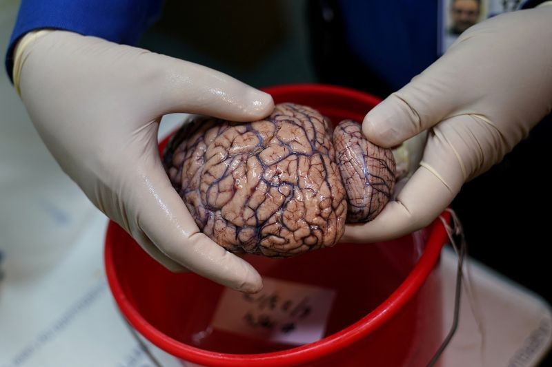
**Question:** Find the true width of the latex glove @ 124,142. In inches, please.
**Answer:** approximately 3.8 in

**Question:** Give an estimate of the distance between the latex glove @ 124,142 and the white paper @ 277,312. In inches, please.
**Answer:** approximately 6.6 in

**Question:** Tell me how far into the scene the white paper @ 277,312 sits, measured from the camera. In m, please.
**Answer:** approximately 0.525 m

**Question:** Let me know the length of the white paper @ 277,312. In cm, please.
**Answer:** approximately 7.7 cm

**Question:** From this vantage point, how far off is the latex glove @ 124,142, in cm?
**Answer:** approximately 42.4 cm

